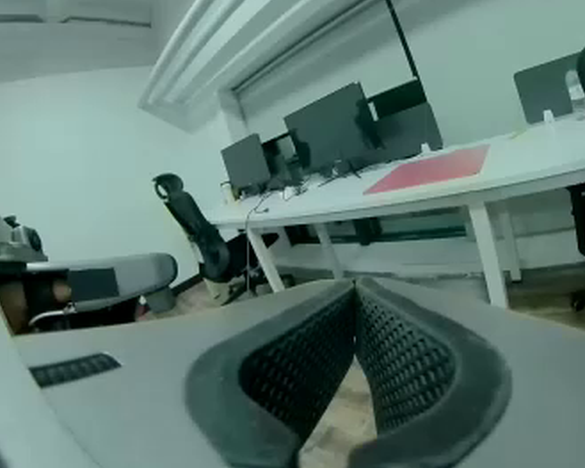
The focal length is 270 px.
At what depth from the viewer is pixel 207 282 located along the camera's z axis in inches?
104.04

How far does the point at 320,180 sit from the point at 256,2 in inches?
52.90

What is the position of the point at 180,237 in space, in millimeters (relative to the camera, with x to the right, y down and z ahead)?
(-1212, 77, 3016)

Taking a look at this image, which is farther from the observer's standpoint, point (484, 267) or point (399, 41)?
point (399, 41)

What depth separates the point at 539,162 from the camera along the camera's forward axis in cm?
50.7

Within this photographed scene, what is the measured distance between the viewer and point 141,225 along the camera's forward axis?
275.7cm

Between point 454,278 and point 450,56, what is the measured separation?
1.31 meters

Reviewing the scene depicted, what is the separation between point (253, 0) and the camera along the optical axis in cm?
144.7

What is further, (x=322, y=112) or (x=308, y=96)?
(x=308, y=96)

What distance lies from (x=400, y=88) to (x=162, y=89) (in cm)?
236.5

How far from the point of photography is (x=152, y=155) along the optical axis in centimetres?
281.0

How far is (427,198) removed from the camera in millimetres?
748

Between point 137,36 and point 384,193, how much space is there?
11.521ft

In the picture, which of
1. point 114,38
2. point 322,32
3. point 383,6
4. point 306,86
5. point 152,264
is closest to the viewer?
point 152,264

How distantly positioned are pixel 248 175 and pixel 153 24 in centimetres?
259.0

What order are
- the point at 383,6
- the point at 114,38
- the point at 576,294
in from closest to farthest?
the point at 576,294 → the point at 383,6 → the point at 114,38

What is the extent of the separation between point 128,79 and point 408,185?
10.569 ft

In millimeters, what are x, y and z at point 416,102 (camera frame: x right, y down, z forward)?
(732, -757, 1342)

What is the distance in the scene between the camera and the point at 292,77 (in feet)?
6.27

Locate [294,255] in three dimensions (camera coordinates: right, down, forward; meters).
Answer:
(0.015, 0.208, 2.731)

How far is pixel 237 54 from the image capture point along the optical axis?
1.98 metres

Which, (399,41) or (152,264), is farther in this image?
(399,41)

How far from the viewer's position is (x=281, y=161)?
196.0cm
